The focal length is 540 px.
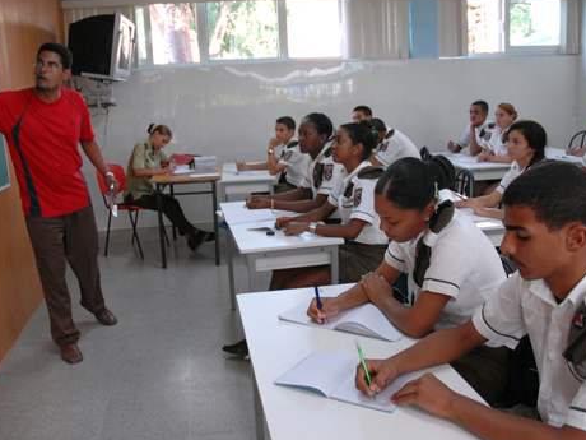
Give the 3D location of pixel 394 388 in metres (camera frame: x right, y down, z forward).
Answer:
(0.23, 0.39, 1.24)

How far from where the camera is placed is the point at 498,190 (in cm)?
348

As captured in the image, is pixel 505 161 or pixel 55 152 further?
pixel 505 161

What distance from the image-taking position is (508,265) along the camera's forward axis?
187 centimetres

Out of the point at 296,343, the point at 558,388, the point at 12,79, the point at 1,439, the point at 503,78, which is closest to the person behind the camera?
the point at 558,388

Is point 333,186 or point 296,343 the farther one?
point 333,186

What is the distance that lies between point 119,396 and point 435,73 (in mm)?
5422

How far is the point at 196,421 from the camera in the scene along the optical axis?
7.51ft

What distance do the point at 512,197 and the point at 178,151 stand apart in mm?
5491

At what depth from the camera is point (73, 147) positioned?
114 inches

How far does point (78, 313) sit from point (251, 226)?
1.56 metres

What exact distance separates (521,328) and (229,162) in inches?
207

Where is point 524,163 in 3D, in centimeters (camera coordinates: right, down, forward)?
(143, -35, 339)

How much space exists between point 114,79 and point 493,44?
4.58 metres

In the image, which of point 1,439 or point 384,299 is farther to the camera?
point 1,439

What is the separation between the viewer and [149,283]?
166 inches

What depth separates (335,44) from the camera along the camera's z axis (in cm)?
641

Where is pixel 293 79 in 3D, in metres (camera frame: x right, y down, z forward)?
(0.00, -1.64, 6.30)

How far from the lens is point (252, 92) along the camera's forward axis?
6253 mm

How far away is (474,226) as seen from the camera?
172cm

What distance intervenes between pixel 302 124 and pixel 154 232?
9.61ft

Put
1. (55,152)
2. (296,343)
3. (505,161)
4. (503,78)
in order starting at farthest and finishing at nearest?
(503,78), (505,161), (55,152), (296,343)

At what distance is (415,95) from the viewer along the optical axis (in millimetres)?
6575
